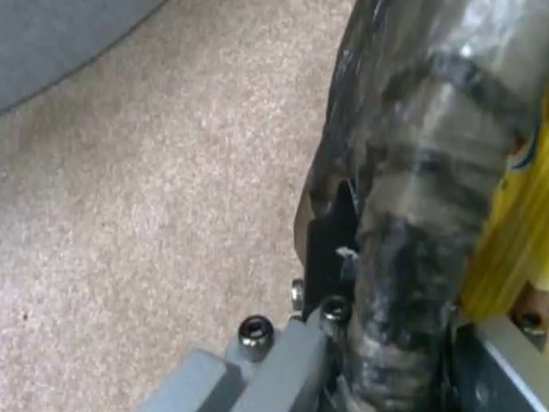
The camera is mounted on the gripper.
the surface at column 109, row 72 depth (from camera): 371 mm
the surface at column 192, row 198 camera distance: 344 mm
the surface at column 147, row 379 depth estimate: 313 mm
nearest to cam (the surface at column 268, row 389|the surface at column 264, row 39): the surface at column 268, row 389
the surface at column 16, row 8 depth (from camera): 304 mm
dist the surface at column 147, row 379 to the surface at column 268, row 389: 258 mm
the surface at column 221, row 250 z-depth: 332 mm
